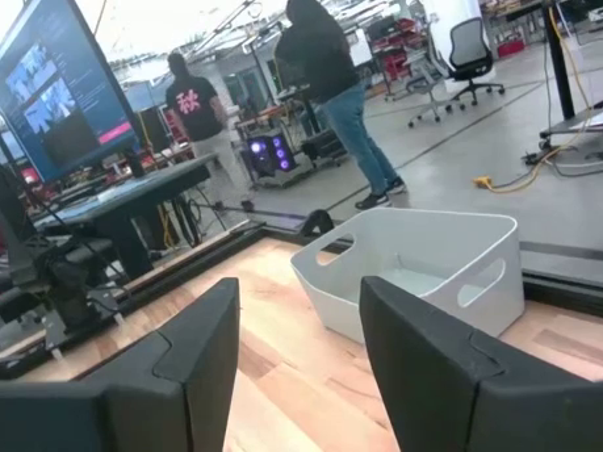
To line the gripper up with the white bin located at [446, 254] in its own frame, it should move 7 inches to the right and 5 inches down.
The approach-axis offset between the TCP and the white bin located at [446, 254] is 12 inches.
